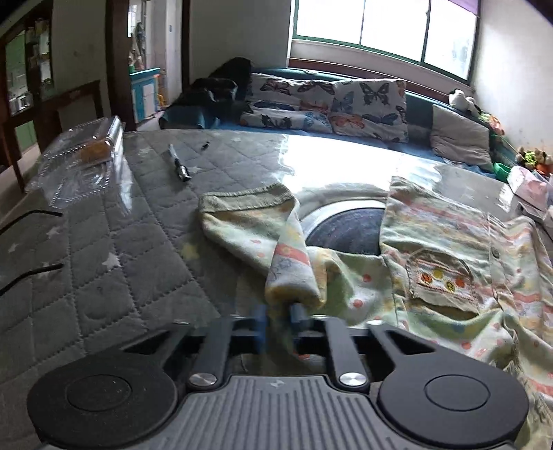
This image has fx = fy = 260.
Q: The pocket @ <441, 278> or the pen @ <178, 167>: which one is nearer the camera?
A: The pocket is closer to the camera.
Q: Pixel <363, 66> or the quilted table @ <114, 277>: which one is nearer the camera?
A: The quilted table @ <114, 277> is closer to the camera.
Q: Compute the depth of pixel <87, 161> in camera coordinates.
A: The camera is 25.7 centimetres from pixel <87, 161>.
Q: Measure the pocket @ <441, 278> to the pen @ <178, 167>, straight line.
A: Straight line: 34.2 centimetres.
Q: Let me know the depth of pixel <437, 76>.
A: Estimated at 189.6 centimetres.
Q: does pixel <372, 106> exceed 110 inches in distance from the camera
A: no
